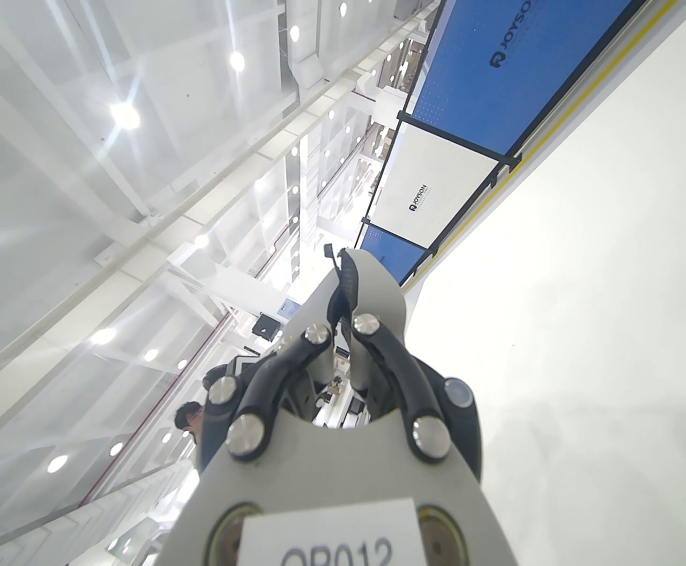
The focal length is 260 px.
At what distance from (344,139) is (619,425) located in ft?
23.84

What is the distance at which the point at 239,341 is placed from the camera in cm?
567.3

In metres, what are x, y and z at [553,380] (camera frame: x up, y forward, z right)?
(-0.088, 0.196, 0.168)

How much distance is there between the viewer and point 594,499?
0.450ft

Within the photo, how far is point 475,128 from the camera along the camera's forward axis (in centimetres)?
203.6

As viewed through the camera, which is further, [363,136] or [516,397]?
[363,136]

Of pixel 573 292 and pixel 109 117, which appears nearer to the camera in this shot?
pixel 573 292

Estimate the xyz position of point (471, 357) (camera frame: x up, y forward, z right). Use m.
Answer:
(-0.112, 0.316, 0.164)

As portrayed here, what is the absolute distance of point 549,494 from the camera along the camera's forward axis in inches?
6.32

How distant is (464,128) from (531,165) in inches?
24.43

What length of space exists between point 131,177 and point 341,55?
5.16 meters

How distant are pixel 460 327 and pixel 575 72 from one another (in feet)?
7.49

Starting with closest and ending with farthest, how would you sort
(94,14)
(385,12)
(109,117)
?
(94,14)
(109,117)
(385,12)

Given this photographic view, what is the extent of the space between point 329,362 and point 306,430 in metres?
0.03

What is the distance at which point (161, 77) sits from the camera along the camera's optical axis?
9.469 feet

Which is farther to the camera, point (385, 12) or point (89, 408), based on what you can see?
point (385, 12)

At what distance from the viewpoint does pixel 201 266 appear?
3730 mm

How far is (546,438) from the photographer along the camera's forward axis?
0.18m

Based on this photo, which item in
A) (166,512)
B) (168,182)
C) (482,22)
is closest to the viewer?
(482,22)

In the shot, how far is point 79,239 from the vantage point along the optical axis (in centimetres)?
291.1

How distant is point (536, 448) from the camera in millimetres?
183

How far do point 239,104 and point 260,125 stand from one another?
0.54 m

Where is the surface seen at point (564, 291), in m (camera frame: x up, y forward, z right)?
(-0.018, 0.227, 0.205)
